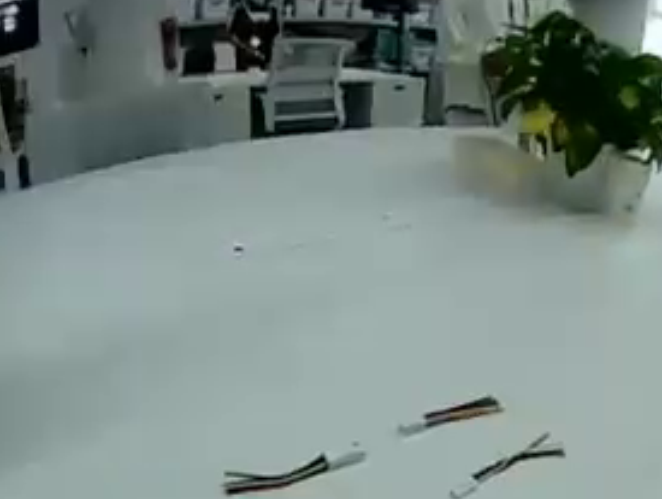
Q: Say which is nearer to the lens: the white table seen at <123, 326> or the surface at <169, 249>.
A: the white table seen at <123, 326>
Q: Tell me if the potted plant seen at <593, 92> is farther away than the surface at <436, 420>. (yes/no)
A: yes
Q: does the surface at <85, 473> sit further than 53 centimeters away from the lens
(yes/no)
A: no
